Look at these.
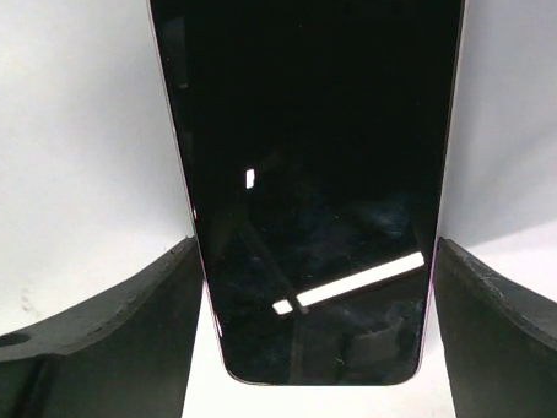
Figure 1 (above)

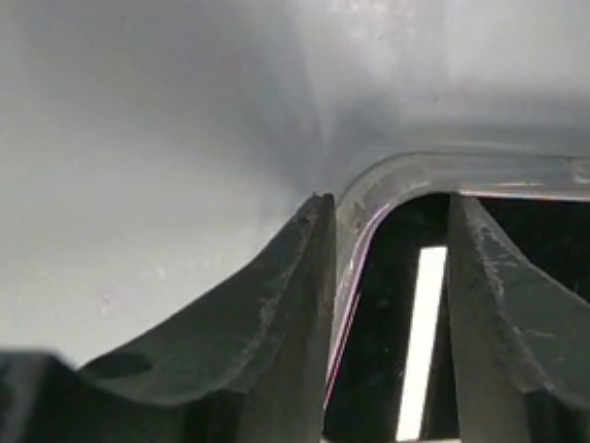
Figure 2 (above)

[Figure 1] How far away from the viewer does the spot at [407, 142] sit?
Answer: 12.1 cm from the camera.
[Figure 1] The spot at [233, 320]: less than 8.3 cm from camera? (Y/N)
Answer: N
